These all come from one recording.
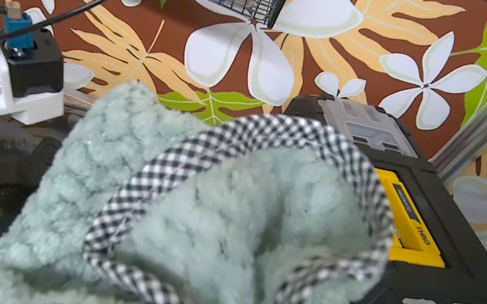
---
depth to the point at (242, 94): 60 cm
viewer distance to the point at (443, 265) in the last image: 36 cm
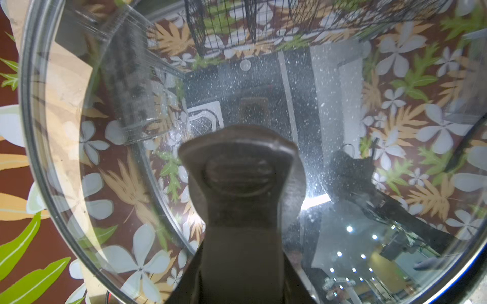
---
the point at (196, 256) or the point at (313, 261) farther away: The point at (313, 261)
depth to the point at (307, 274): 7 cm
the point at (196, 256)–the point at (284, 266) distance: 4 cm
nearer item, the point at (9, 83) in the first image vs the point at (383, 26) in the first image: The point at (9, 83) in the first image
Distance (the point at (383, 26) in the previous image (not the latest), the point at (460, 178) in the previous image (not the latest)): 27 cm
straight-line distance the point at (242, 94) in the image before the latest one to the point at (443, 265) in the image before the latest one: 37 cm
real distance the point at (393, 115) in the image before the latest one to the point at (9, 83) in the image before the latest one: 51 cm
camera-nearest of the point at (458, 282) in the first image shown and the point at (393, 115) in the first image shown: The point at (458, 282) in the first image shown
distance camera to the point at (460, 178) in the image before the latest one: 59 cm
